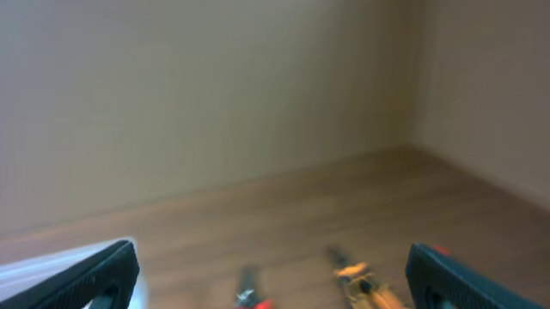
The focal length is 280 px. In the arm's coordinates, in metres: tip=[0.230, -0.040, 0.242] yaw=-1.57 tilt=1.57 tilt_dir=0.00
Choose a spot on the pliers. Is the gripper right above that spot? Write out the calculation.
Pliers: pixel (249, 291)
Spot straight below the gripper: below the image
Gap right in the image ≈ -0.070 m
Gap up in the image ≈ 0.206 m
Image right, in the arm's axes = (cos(yaw), sin(yaw)) = (cos(-1.57), sin(-1.57)) = (0.001, -1.000)
Image up, in the arm's axes = (-sin(yaw), cos(yaw)) = (1.000, 0.001)
Move = gap right × image right + gap up × image up = -0.070 × (0.001, -1.000) + 0.206 × (1.000, 0.001) = (0.206, 0.070) m
Target = tip + move = (0.230, -0.040) + (0.206, 0.070) = (0.436, 0.030) m
Distance to move = √(0.206² + 0.070²) = 0.218 m
Lined up (within 0.02 m)? 0.218 ≥ 0.02, so no
